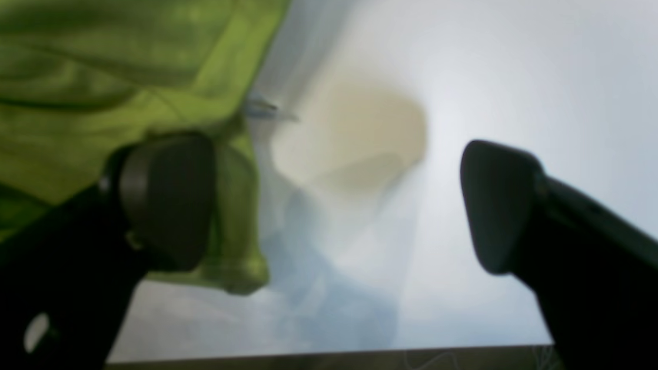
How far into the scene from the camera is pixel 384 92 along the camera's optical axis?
0.133m

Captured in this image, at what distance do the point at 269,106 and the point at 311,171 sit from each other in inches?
1.29

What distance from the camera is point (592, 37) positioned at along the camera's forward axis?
132 millimetres

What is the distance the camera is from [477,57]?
13.1 cm

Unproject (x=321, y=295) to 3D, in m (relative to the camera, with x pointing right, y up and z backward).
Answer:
(-0.004, -0.059, -0.172)

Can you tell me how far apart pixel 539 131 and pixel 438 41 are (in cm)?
6.6

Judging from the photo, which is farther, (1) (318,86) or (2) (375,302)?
(2) (375,302)

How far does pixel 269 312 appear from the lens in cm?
17.4

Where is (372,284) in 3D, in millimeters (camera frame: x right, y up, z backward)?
(24, -53, -173)

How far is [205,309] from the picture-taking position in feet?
0.554

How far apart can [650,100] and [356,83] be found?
141 mm

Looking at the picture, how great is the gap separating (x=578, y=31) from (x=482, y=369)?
20.2 centimetres

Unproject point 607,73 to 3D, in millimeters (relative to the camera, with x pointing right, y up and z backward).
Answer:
(124, 49, -138)

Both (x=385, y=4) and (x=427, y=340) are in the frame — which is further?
(x=427, y=340)

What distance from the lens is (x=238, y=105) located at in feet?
0.330

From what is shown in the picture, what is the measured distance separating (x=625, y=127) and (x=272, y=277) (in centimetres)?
18.8

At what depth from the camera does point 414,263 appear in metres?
0.170

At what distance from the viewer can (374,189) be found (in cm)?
15.0

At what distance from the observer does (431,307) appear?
184 mm

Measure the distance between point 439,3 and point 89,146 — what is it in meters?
0.133

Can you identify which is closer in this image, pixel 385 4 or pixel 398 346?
pixel 385 4
